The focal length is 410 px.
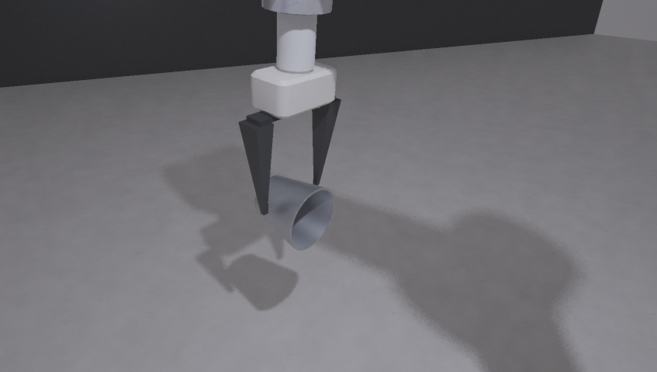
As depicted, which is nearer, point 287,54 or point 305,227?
point 287,54

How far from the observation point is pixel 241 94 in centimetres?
215.4

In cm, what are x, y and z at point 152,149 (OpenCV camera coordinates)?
(-63.5, -13.1, 146.7)

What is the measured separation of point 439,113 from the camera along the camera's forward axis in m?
1.84

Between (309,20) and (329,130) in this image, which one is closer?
(309,20)

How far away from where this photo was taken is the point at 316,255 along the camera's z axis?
0.90m

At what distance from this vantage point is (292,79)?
40.5 cm

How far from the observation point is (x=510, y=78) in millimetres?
2457

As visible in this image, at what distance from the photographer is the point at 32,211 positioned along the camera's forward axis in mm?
1079

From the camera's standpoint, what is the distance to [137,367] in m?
0.65

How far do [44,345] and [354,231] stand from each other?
0.64m

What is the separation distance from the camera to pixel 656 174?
4.161ft

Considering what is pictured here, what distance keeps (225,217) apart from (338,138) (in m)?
0.65

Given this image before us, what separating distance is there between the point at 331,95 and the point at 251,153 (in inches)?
4.39

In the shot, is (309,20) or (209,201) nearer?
(309,20)

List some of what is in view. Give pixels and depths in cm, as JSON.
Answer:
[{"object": "cup", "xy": [288, 205], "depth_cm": 48.3}]

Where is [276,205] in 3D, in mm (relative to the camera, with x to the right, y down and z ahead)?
(-63, 24, 495)

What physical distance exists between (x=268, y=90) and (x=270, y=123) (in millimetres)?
34
